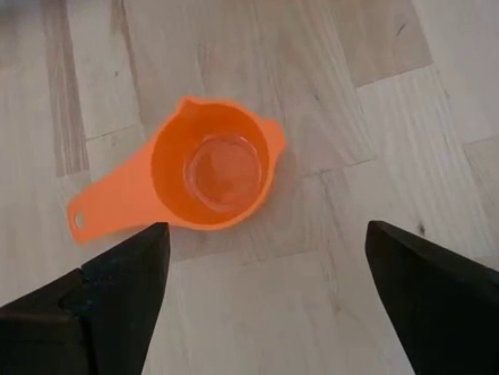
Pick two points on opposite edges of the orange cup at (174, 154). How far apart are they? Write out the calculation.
True size ≈ 6.1 cm
Endpoints: (171, 116), (181, 225)
Size in pixels = √((181 − 171)² + (225 − 116)²) = 109 px
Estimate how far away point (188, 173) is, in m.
0.23
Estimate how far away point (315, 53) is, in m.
0.23
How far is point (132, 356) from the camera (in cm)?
7.8
